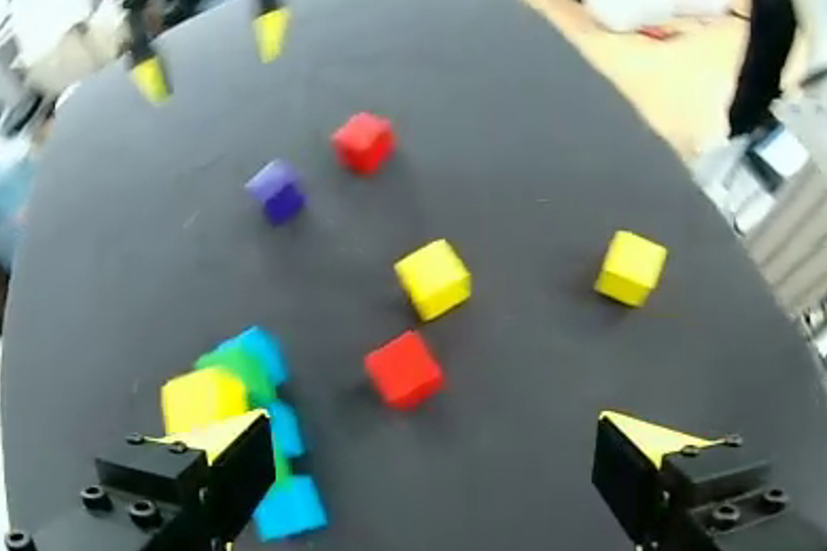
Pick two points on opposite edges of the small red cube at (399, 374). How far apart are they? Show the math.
True span ≈ 3.4 cm
Edges: (378, 387), (431, 356)
Apparent span = √((431 - 378)² + (387 - 356)²) = 61 px
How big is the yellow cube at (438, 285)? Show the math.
True span ≈ 3.9 cm
Edges: (419, 251), (451, 306)
Apparent span = √((451 - 419)² + (306 - 251)²) = 64 px
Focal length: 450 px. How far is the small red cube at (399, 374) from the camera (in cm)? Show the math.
Depth = focal length × true span / apparent span = 450 × 3.4 / 61 = 25.1 cm
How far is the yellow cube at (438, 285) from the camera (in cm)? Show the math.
Depth = focal length × true span / apparent span = 450 × 3.9 / 64 = 27.4 cm
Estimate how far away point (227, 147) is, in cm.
39.1
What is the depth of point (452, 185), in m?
0.332
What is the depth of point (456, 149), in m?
0.349
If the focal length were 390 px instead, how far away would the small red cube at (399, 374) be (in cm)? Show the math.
Depth = focal length × true span / apparent span = 390 × 3.4 / 61 = 21.7 cm
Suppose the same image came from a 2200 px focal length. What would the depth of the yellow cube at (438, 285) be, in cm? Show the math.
Depth = focal length × true span / apparent span = 2200 × 3.9 / 64 = 134.1 cm
